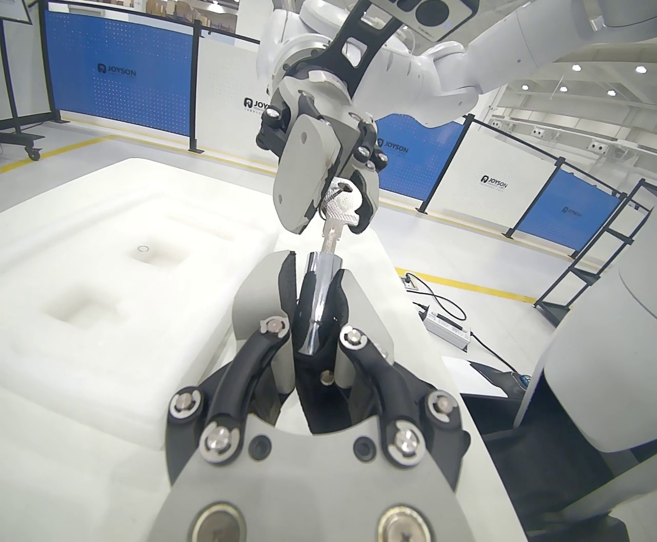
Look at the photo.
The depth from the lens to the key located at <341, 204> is 13.4 cm.
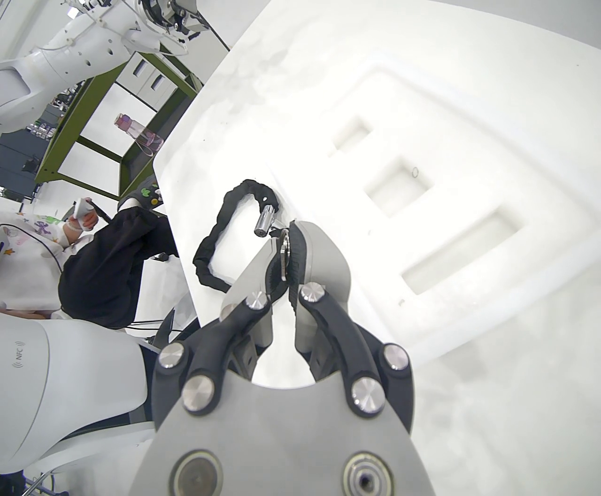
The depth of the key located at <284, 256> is 11.7 cm.
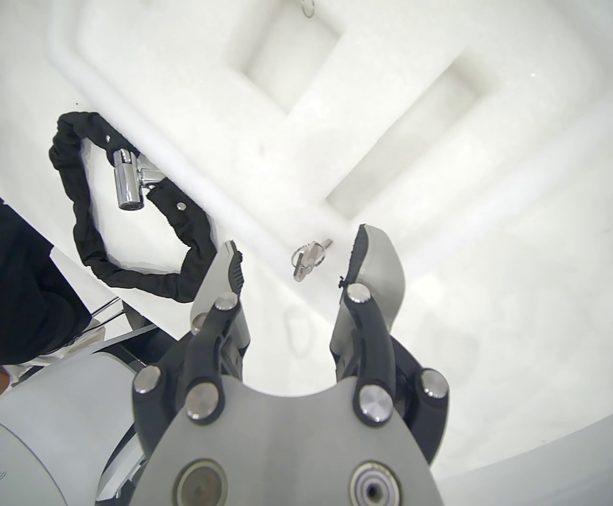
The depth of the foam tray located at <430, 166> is 11.8 cm.
